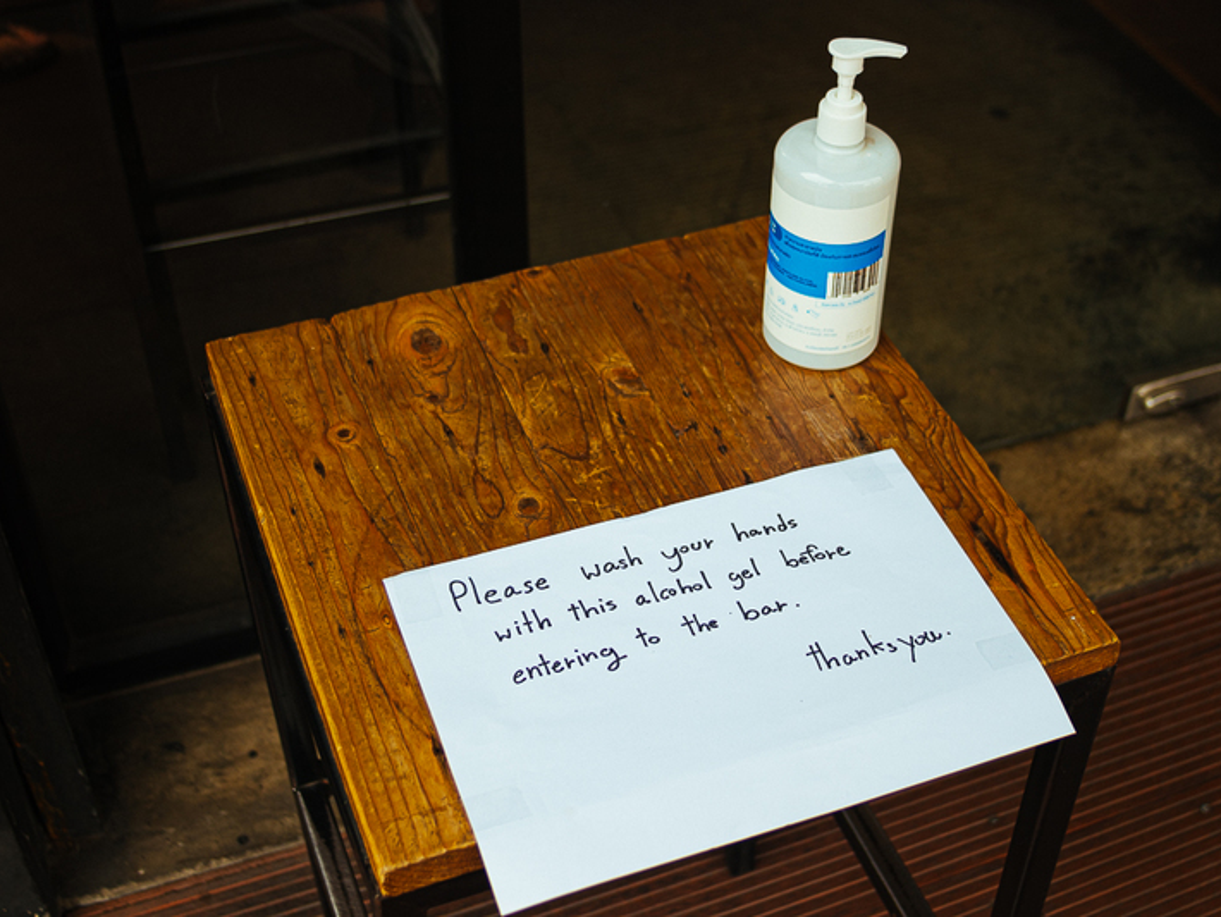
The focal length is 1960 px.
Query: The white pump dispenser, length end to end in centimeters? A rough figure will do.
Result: 19
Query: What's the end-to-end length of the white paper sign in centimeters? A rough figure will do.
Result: 30
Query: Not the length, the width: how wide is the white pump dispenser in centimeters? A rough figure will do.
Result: 7
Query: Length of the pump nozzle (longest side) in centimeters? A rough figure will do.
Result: 6
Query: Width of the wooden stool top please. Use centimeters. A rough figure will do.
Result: 40
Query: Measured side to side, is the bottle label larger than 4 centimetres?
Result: yes
